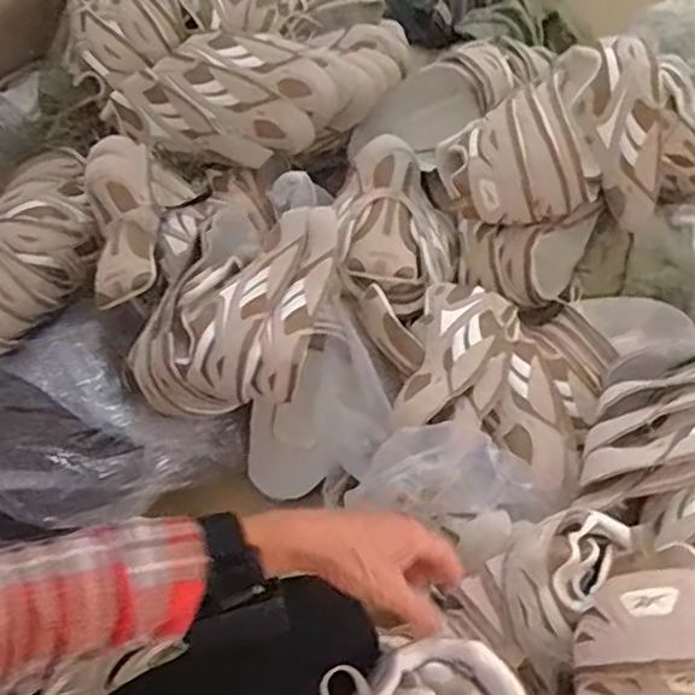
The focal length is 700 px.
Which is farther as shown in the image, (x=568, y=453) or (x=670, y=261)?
(x=670, y=261)

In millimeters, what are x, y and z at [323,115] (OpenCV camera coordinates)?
(-36, -352, 1054)

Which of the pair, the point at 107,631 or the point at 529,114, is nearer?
the point at 107,631

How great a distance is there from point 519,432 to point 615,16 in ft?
5.358

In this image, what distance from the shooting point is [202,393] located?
0.832 meters

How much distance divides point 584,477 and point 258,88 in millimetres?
706

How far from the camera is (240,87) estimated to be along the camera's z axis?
3.321ft

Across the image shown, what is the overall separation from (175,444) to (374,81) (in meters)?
0.664

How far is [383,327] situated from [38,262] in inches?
18.45

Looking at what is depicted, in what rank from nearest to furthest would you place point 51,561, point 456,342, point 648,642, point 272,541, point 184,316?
point 51,561, point 272,541, point 648,642, point 184,316, point 456,342

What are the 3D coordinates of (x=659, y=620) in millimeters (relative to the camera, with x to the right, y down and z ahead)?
(216, 189, 482)

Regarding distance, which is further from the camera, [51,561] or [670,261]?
[670,261]

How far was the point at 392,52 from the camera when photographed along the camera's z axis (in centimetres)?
122.8

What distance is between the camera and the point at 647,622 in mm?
485

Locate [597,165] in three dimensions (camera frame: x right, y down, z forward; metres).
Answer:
(0.345, -0.250, 0.959)

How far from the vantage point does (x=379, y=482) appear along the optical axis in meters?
0.823

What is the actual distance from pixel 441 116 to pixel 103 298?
2.241 feet

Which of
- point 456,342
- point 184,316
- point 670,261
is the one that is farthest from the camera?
point 670,261

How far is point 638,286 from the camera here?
106.1cm

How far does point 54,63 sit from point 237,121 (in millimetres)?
351

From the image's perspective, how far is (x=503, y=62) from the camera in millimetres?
1064

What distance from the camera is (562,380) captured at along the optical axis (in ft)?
2.874

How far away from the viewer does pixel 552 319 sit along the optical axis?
3.341 ft
